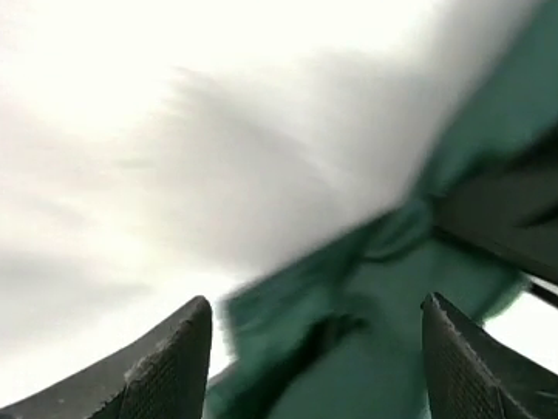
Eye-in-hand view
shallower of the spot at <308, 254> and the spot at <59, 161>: The spot at <59, 161>
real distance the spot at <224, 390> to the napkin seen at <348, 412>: 3.6 cm
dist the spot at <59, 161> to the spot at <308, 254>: 7.6 cm
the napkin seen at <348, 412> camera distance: 17.1 cm
